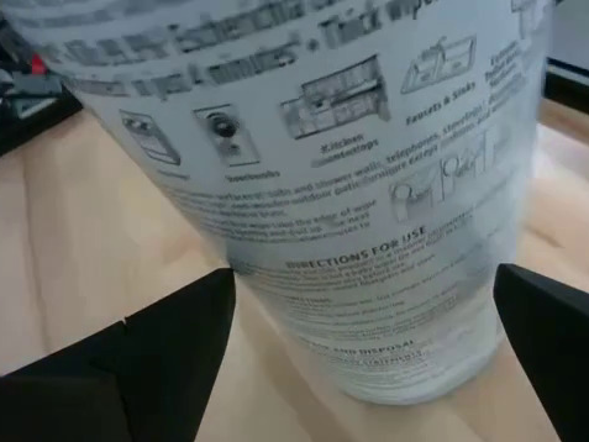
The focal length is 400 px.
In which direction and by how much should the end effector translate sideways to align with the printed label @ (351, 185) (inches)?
Roughly 0.3 inches left.

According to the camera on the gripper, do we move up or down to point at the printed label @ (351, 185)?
I'd say up.

